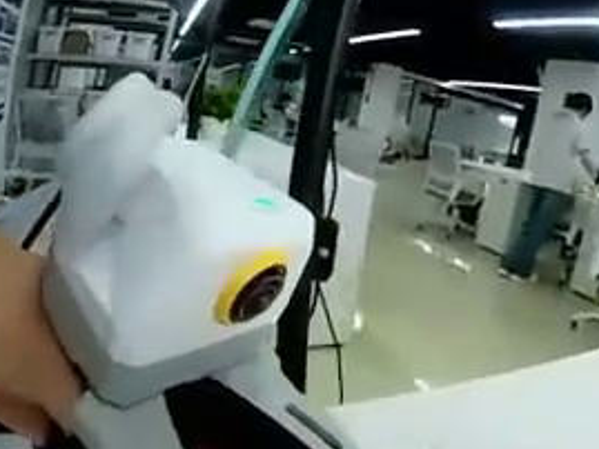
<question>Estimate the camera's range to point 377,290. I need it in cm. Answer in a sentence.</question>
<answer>The distance from the camera to point 377,290 is 287.1 cm.</answer>
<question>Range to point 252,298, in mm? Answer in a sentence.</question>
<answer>Point 252,298 is at a depth of 130 mm.</answer>
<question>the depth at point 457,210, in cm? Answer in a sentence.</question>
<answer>The distance between the lens and point 457,210 is 441.1 cm.</answer>
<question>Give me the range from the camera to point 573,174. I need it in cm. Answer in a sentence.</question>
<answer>The depth of point 573,174 is 305.5 cm.</answer>
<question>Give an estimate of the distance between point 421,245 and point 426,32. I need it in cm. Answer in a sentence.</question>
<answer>Going straight from point 421,245 to point 426,32 covers 257.6 cm.</answer>
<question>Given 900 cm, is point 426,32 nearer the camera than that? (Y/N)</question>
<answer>Y</answer>
